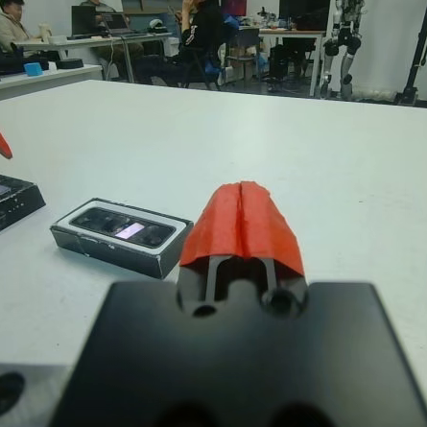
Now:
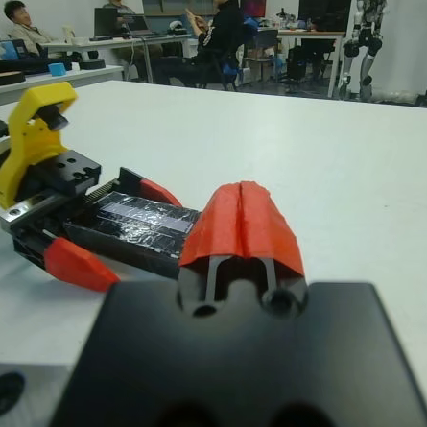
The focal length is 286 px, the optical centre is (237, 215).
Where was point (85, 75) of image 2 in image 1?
[63, 74]
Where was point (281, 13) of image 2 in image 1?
[262, 12]
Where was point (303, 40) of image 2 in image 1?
[284, 39]
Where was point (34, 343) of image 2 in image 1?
[10, 350]
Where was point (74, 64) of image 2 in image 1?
[51, 64]
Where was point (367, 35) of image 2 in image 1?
[347, 35]
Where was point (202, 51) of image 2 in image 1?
[184, 50]
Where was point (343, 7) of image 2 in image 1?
[323, 6]
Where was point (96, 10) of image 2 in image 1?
[73, 7]
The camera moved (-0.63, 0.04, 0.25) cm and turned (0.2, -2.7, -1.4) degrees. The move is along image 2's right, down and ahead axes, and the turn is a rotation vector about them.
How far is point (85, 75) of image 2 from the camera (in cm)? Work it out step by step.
Same point in image 1: (63, 74)
Lens distortion: small
Corrected for the turn = (63, 74) rotated by (-0.2, 2.7, 1.4) degrees = (85, 75)
Disparity in x = 85 - 85 = 0 px, too small to triangulate
Estimated depth ≈ 102.9 cm
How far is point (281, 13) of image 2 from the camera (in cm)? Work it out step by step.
Same point in image 1: (262, 12)
Lens distortion: small
Corrected for the turn = (262, 12) rotated by (-0.2, 2.7, 1.4) degrees = (281, 13)
Disparity in x = 281 - 281 = 0 px, too small to triangulate
Estimated depth ≈ 323.8 cm
